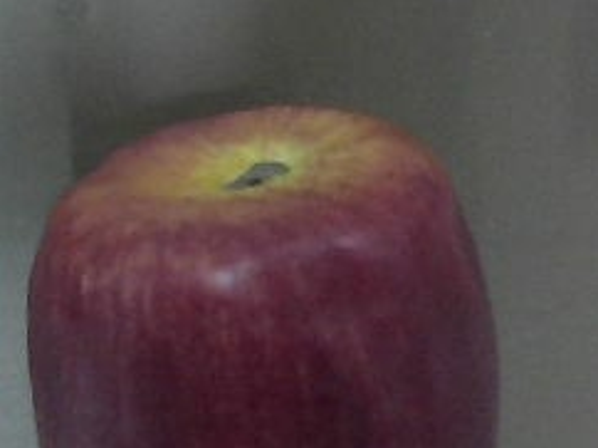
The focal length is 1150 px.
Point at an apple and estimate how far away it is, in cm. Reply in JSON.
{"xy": [263, 347], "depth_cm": 15.2}
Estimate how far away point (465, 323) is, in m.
0.168
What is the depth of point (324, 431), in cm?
15.4
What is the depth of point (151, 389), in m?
0.155
